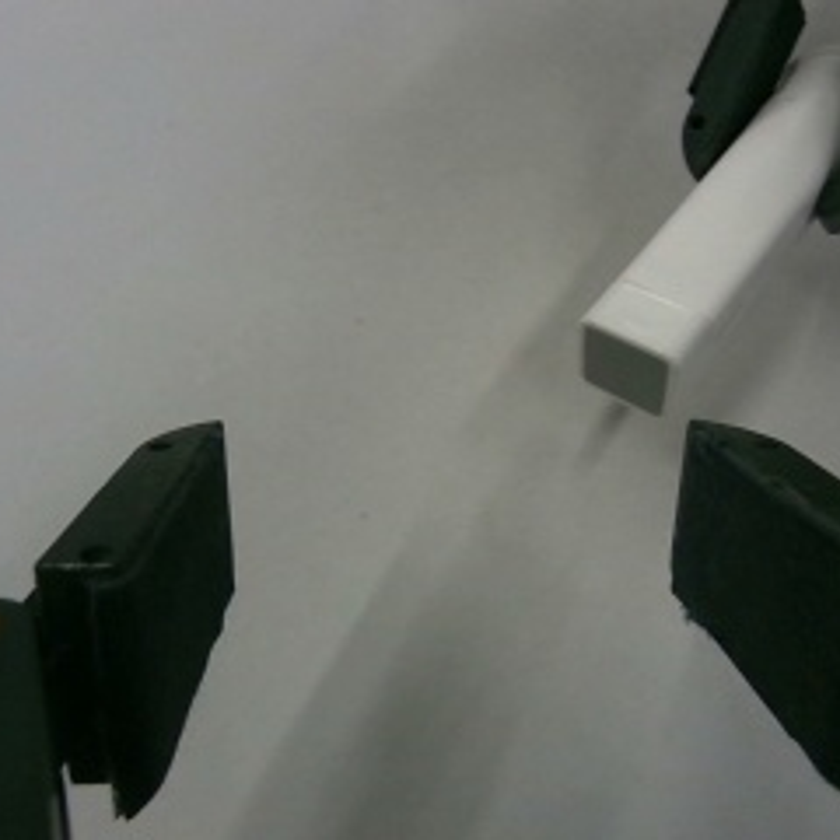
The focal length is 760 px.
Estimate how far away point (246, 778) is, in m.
0.127
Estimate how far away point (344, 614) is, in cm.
14.3
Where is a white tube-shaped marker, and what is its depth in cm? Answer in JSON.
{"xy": [743, 215], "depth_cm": 14.2}
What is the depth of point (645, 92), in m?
0.241
